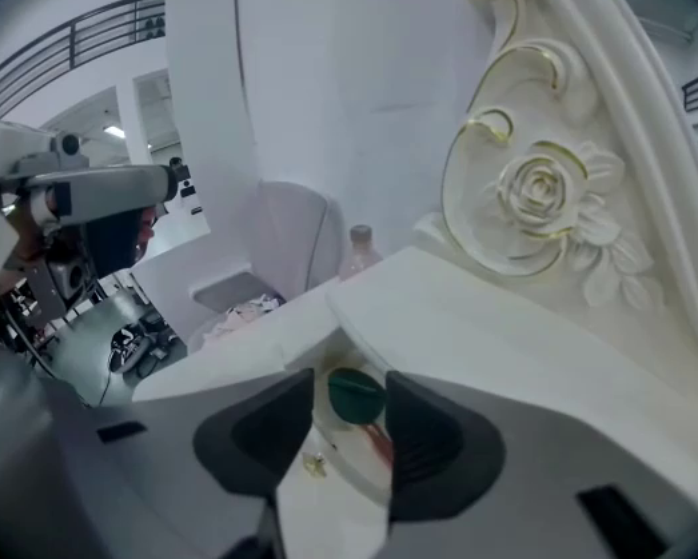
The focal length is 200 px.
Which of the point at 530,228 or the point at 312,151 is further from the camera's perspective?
the point at 312,151

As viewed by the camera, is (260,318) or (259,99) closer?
(260,318)

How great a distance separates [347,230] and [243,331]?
0.845 feet

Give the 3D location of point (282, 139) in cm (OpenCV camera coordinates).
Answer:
(-17.0, -35.6, 43.2)

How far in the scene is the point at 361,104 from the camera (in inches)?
8.93

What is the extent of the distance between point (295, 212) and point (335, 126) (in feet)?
0.740

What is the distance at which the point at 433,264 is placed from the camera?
0.204 metres

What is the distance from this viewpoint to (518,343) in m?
0.119

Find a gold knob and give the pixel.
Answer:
(315, 464)

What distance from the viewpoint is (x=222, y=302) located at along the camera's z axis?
2.396ft

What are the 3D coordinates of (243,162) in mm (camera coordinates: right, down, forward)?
(-371, -412, 595)

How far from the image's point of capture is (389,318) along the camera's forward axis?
154 mm

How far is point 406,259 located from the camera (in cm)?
21.6

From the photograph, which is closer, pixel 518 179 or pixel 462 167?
pixel 518 179

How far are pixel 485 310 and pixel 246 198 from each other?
2.547 ft

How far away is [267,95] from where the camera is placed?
389 mm

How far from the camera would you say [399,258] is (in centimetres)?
21.9

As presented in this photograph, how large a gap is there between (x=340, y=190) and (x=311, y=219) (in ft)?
0.307
